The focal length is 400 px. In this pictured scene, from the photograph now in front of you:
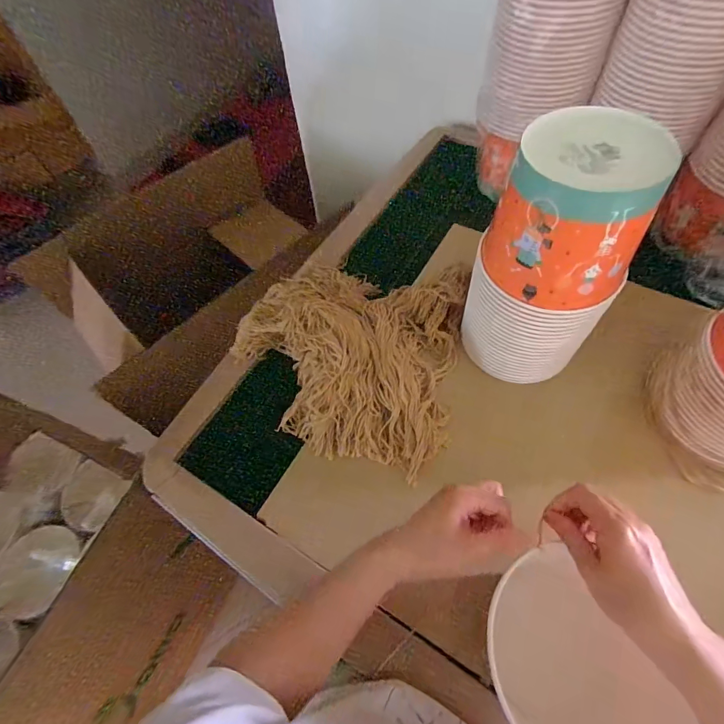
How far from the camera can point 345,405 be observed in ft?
1.730

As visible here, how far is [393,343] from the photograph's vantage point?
55.6 cm

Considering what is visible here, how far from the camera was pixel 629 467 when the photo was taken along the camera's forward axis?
542 mm

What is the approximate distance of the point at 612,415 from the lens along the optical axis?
1.846 feet

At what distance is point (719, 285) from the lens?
0.594m

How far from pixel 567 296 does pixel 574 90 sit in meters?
0.369

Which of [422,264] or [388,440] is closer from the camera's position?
[388,440]

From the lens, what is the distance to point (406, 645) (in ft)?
1.384

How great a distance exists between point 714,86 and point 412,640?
735 millimetres

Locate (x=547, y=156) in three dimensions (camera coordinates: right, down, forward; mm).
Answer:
(167, -185, 357)

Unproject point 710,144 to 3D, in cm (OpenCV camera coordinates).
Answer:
(48.8, -30.5, 55.5)

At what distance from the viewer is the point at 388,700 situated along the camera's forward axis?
383 millimetres

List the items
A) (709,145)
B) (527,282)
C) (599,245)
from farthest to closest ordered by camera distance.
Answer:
1. (709,145)
2. (527,282)
3. (599,245)

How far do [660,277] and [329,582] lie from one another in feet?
2.212

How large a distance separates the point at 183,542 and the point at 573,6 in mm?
786

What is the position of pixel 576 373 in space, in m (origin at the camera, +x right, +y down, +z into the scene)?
(0.322, 0.017, 0.595)

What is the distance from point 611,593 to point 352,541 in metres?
0.276

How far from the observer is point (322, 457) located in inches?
20.59

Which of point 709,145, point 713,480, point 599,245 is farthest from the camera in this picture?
point 709,145

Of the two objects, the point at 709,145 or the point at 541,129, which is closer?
the point at 541,129

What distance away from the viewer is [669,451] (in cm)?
51.6

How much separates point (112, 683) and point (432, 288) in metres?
0.571

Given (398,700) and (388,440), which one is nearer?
(398,700)
